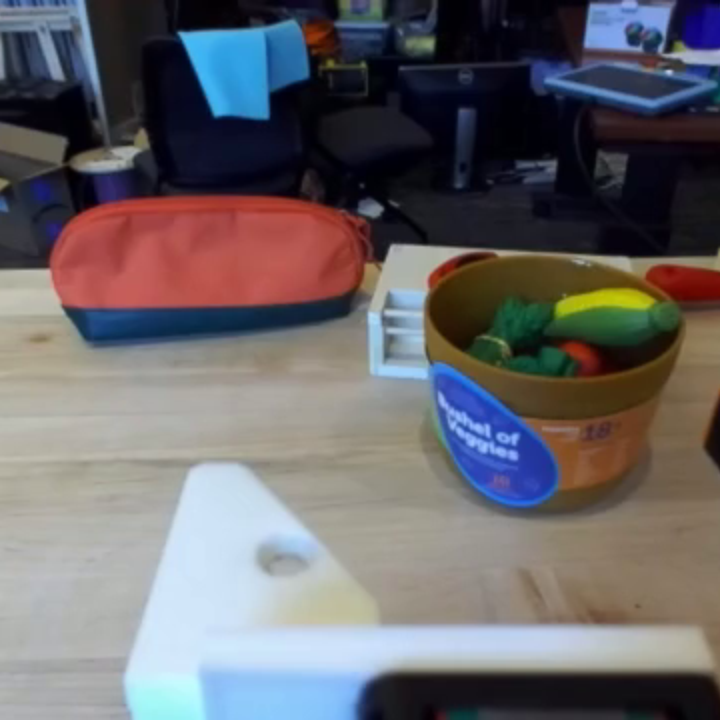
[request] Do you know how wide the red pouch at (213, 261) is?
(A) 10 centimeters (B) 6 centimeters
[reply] (A) 10 centimeters
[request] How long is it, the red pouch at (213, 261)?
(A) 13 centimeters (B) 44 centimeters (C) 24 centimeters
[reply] (C) 24 centimeters
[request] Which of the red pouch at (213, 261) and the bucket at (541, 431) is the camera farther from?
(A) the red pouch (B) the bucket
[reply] (A) the red pouch
